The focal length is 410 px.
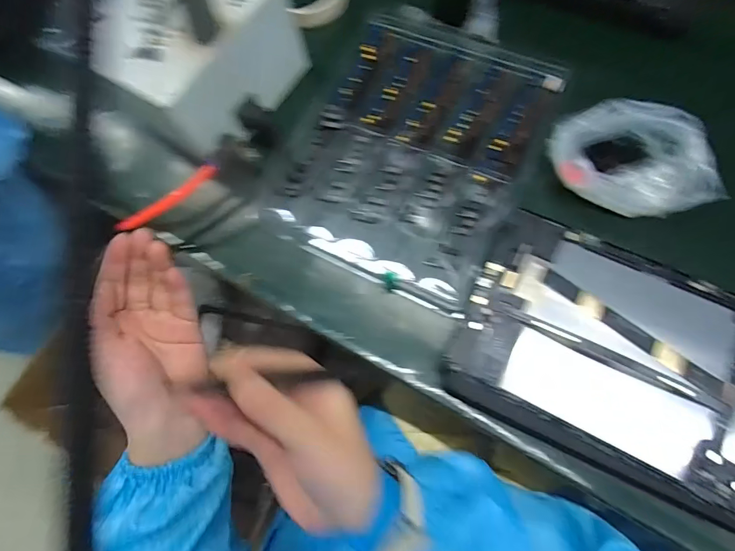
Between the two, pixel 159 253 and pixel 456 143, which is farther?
pixel 456 143

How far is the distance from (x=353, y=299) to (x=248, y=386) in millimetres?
173

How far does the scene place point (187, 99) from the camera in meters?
0.33

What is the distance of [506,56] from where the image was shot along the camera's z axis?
0.41 m

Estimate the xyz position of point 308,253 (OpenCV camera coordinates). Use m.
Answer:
(-0.056, -0.021, 0.375)

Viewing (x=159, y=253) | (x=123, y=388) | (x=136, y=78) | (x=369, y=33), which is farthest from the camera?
(x=369, y=33)

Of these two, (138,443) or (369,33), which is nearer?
(138,443)

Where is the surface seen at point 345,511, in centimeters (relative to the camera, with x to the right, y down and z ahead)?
(-1.3, 12.6, 22.3)

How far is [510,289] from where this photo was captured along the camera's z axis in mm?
332

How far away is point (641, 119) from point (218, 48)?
36.1cm

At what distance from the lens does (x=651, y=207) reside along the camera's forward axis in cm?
34.1

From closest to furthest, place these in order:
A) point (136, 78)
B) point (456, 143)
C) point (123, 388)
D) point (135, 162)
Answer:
point (123, 388)
point (136, 78)
point (456, 143)
point (135, 162)

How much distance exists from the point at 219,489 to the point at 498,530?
176mm

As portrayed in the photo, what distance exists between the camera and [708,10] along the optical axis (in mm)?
588

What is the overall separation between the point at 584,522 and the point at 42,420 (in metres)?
0.67

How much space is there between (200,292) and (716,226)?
79.1cm

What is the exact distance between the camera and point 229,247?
394 millimetres

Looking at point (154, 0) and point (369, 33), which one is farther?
point (369, 33)

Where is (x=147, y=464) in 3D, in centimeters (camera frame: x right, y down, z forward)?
(-13.7, 11.7, 25.2)

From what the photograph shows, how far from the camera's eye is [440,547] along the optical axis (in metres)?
0.24

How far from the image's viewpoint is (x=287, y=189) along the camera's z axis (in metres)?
0.40

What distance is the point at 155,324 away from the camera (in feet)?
0.92

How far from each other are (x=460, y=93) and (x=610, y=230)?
0.637 ft
